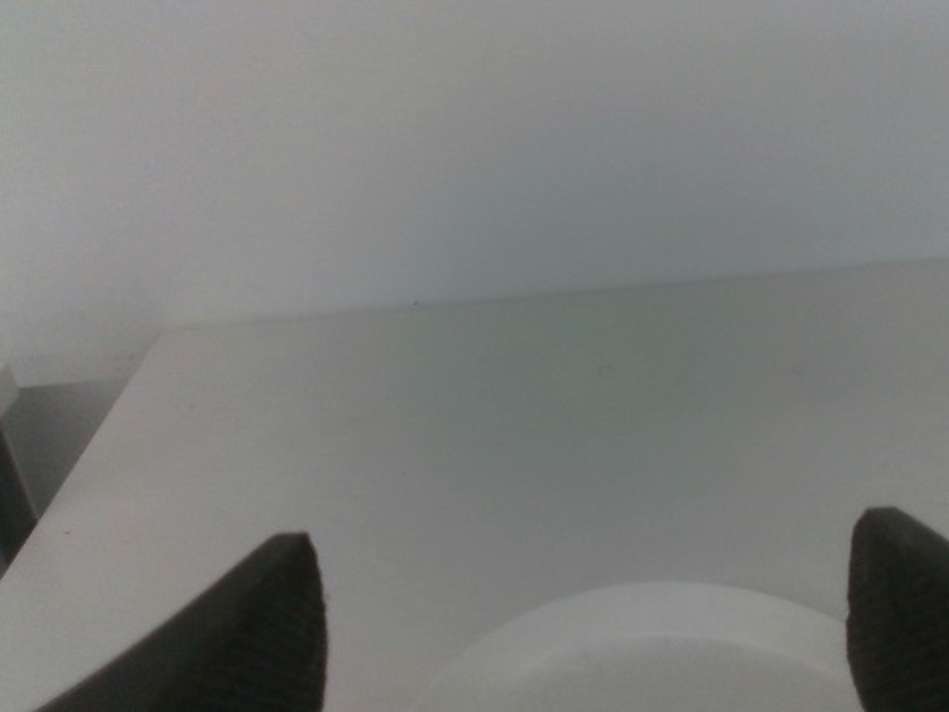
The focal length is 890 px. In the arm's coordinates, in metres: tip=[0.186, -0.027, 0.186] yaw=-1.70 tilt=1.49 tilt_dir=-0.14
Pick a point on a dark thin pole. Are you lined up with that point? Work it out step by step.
Dark thin pole: pixel (6, 493)
Where the gripper would land if lowered straight down: below the picture
Offset right in the picture ~ -0.266 m
Offset up in the picture ~ 0.266 m
Picture right, in the arm's axes = (cos(yaw), sin(yaw)) = (cos(-1.70), sin(-1.70)) = (-0.129, -0.992)
Picture up, in the arm's axes = (-sin(yaw), cos(yaw)) = (0.992, -0.129)
Move = offset right * picture right + offset up * picture up = -0.266 * (-0.129, -0.992) + 0.266 * (0.992, -0.129) = (0.298, 0.230) m
Target = tip + move = (0.186, -0.027) + (0.298, 0.230) = (0.484, 0.203) m
Distance to move = sqrt(0.298**2 + 0.230**2) = 0.376 m
Lined up (within 0.02 m)? 0.376 >= 0.02, so no
